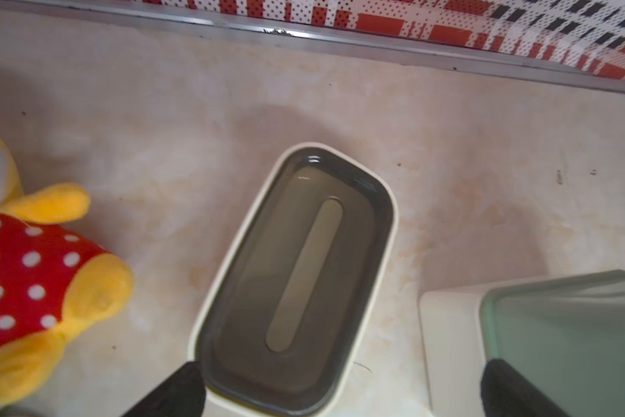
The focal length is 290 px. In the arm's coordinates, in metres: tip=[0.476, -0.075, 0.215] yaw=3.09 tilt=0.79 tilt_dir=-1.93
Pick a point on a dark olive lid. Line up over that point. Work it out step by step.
Dark olive lid: pixel (297, 279)
Where the gripper would land: (291, 334)
Offset right in the image ≈ 0.003 m
Offset up in the image ≈ 0.038 m
Image right, in the arm's axes = (cos(yaw), sin(yaw)) = (cos(3.09), sin(3.09)) = (-0.999, 0.052)
Image up, in the arm's axes = (-sin(yaw), cos(yaw)) = (-0.052, -0.999)
Move = offset right × image right + offset up × image up = 0.003 × (-0.999, 0.052) + 0.038 × (-0.052, -0.999) = (-0.005, -0.038) m
Target = tip + move = (0.476, -0.075) + (-0.005, -0.038) = (0.471, -0.113) m
Distance to move = √((-0.005)² + (-0.038)²) = 0.038 m
Lined up to begin with (within 0.02 m)? 0.038 ≥ 0.02, so no
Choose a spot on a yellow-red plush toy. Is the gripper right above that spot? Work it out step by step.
Yellow-red plush toy: pixel (16, 270)
Where the gripper would land: (291, 334)
Offset right in the image ≈ -0.173 m
Offset up in the image ≈ 0.041 m
Image right, in the arm's axes = (cos(yaw), sin(yaw)) = (cos(3.09), sin(3.09)) = (-0.999, 0.052)
Image up, in the arm's axes = (-sin(yaw), cos(yaw)) = (-0.052, -0.999)
Move = offset right × image right + offset up × image up = -0.173 × (-0.999, 0.052) + 0.041 × (-0.052, -0.999) = (0.171, -0.050) m
Target = tip + move = (0.476, -0.075) + (0.171, -0.050) = (0.647, -0.125) m
Distance to move = √(0.171² + (-0.050)²) = 0.178 m
Lined up (within 0.02 m)? 0.178 ≥ 0.02, so no
